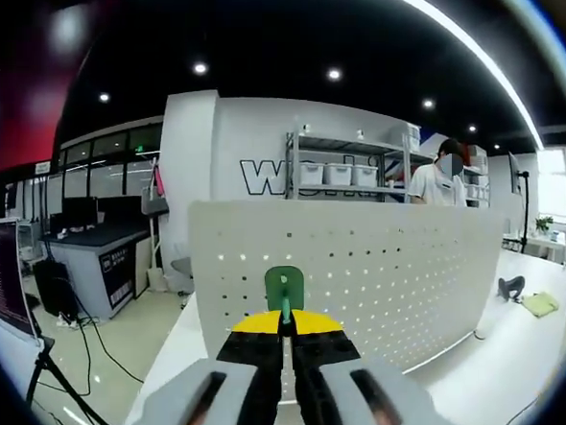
Of the point at 173,118 and the point at 390,141, which one is farther from the camera? the point at 390,141
What's the z-distance of the point at 350,113 from the camera? about 2.74 m
How far does the point at 181,335 sit from the point at 305,257? about 0.47 m
Does the camera see the point at 181,335 from a shorter distance than the point at 305,257? Answer yes or no. no
What is the distance between the point at 173,118 and the point at 350,113, measured point to point? about 2.55 m
